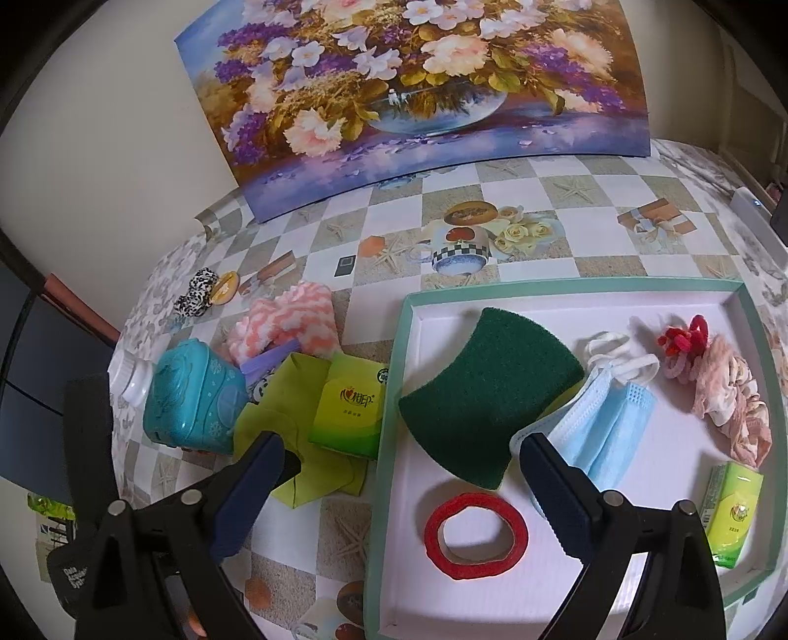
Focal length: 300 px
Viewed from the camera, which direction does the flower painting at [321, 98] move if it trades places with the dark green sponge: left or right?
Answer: right
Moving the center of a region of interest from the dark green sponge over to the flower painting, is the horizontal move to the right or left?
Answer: left
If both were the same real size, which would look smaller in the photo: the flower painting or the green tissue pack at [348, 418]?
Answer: the flower painting
